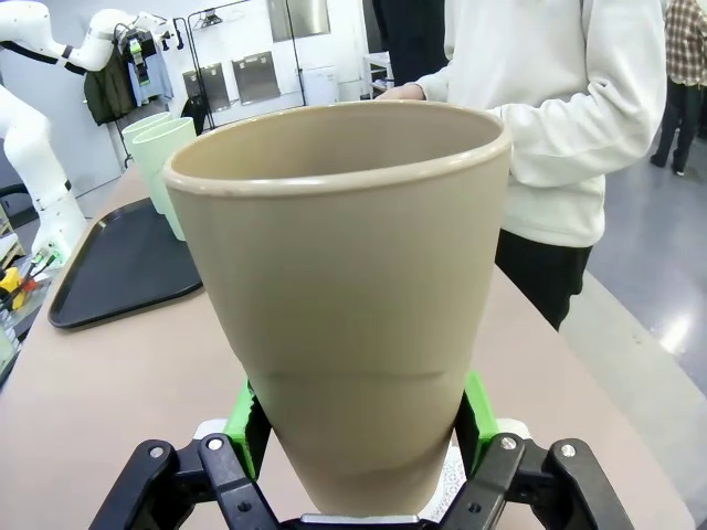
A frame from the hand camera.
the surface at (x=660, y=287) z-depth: 1519 millimeters
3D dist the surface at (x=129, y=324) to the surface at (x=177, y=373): 119 millimeters
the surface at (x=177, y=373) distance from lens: 335 millimeters
